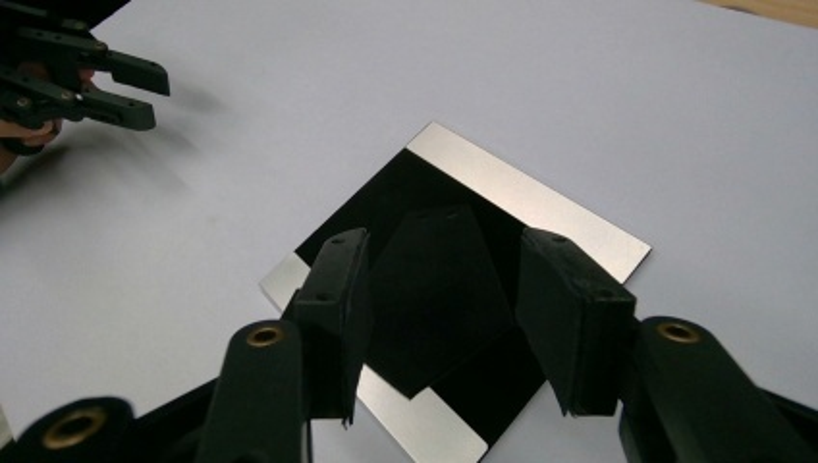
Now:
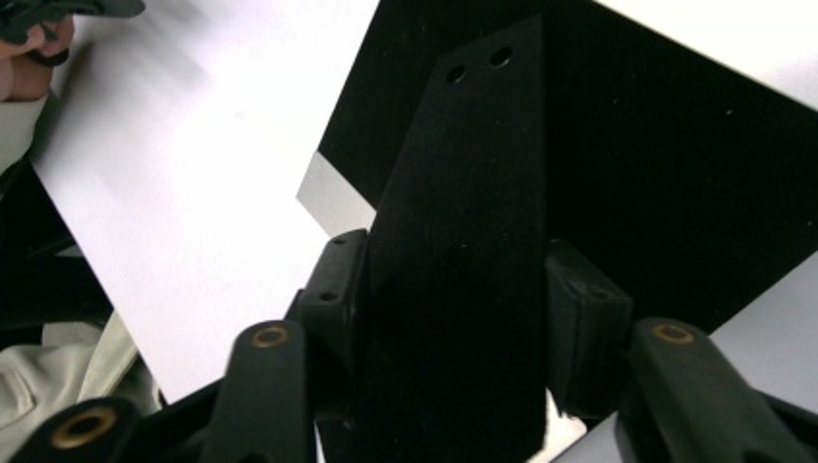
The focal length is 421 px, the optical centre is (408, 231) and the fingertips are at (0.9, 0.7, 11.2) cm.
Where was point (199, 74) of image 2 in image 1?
[182, 187]
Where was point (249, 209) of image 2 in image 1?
[206, 294]
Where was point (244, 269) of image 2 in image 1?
[187, 346]
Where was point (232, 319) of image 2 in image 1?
[163, 392]
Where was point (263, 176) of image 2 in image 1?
[227, 268]
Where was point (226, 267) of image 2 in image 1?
[167, 344]
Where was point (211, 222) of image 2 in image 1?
[160, 304]
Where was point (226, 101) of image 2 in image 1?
[204, 209]
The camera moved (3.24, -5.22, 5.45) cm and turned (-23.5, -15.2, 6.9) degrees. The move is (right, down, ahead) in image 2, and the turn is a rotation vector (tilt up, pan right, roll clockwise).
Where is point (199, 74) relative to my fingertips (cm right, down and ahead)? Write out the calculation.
Same point in image 1: (182, 187)
Lens distortion: small
With the camera's turn undone = (182, 187) rotated by (23.5, 15.2, -6.9) degrees = (280, 32)
Parallax in x = 280 - 199 = 81 px
Pixels from centre = 280 - 408 = -128 px
Depth = (focal length * move right - pixels from centre * move ahead) / parallax = (421 * 3.24 - (-128) * 5.45) / 81 = (1364.04 - (-697.6)) / 81 = 2061.64 / 81 = 25.5 cm
Right of the camera: about -12.8 cm
Down from the camera: about -9.6 cm
Offset = (right, down, depth) - fingertips = (-12.8, -9.6, 25.5) - (0.9, 0.7, 11.2) = (-13.7, -10.3, 14.3) cm
Between the fingers? no
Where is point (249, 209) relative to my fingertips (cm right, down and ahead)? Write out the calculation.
Same point in image 1: (206, 294)
Lens distortion: small
With the camera's turn undone = (206, 294) rotated by (23.5, 15.2, -6.9) degrees = (328, 136)
Parallax in x = 328 - 249 = 79 px
Pixels from centre = 328 - 408 = -80 px
Depth = (focal length * move right - pixels from centre * move ahead) / parallax = (421 * 3.24 - (-80) * 5.45) / 79 = (1364.04 - (-436)) / 79 = 1800.04 / 79 = 22.8 cm
Right of the camera = (x - centre x) * depth / focal length = (249 - 408) * 22.8 / 421 = -8.6 cm
Down from the camera = (y - centre y) * depth / focal length = (209 - 231) * 22.8 / 421 = -1.2 cm
Offset = (right, down, depth) - fingertips = (-8.6, -1.2, 22.8) - (0.9, 0.7, 11.2) = (-9.5, -1.9, 11.6) cm
Between the fingers? no
